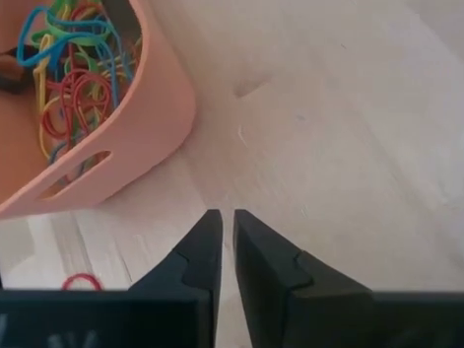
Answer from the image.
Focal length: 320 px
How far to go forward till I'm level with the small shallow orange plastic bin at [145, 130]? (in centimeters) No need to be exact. 5 cm
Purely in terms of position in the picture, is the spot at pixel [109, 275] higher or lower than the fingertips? lower
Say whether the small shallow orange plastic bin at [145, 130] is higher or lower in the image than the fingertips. higher
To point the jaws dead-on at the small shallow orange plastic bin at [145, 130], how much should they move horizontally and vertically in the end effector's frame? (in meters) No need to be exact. 0.03 m left and 0.02 m up
